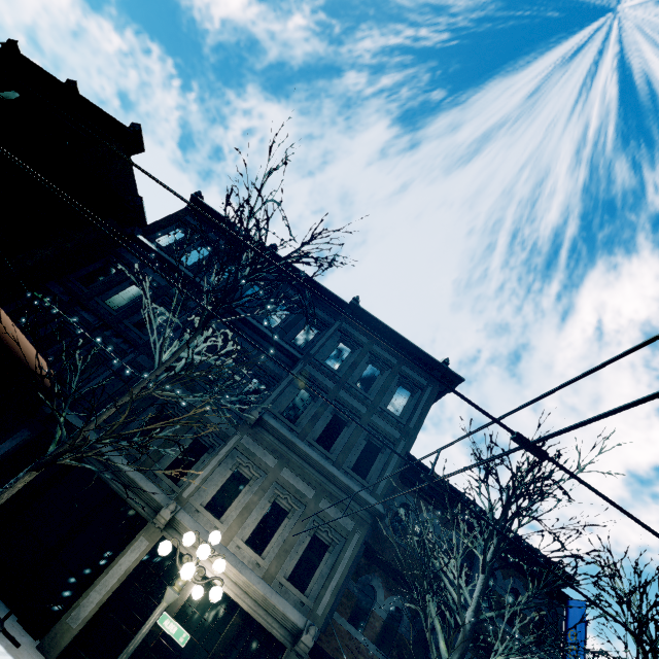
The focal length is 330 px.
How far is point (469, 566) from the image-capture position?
37.1 feet

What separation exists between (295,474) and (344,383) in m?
4.03

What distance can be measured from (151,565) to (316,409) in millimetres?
6676

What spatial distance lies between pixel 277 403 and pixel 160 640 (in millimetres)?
6941

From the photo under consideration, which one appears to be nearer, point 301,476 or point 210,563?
point 210,563

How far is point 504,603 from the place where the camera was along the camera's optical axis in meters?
11.0

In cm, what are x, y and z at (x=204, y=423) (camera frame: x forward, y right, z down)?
(1152, -437, 329)

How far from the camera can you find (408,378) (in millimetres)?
14656

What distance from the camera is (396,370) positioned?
14703mm

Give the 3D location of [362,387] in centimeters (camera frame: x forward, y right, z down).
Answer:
(1394, 142, 246)

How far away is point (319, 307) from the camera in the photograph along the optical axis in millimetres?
15969

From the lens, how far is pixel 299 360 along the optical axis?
13594mm

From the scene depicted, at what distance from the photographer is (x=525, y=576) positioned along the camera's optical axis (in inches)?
457

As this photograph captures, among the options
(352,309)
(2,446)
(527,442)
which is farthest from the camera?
(352,309)

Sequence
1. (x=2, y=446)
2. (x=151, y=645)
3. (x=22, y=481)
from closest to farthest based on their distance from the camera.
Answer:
(x=22, y=481), (x=151, y=645), (x=2, y=446)

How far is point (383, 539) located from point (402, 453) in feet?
9.52

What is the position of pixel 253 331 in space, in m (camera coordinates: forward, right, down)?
(14.04, -3.22, 0.07)

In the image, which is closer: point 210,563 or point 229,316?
point 210,563

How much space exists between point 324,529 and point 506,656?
17.9ft

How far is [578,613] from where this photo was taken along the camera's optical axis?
10.6 metres

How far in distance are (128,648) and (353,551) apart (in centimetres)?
660

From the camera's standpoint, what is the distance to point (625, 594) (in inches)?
328

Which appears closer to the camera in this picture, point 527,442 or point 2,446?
point 527,442
